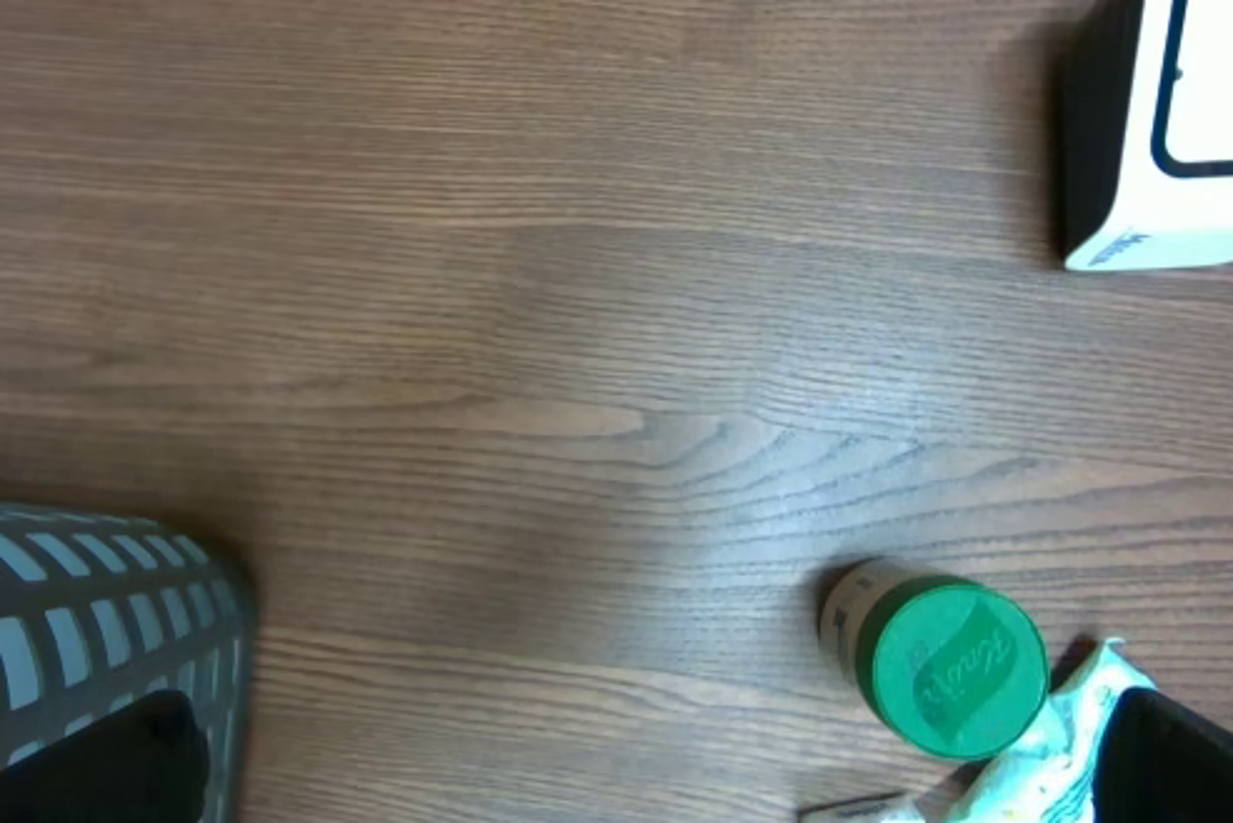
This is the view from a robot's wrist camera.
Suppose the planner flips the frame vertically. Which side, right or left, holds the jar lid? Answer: right
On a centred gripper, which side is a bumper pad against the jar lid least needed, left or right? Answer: left
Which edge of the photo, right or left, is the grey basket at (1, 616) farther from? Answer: right
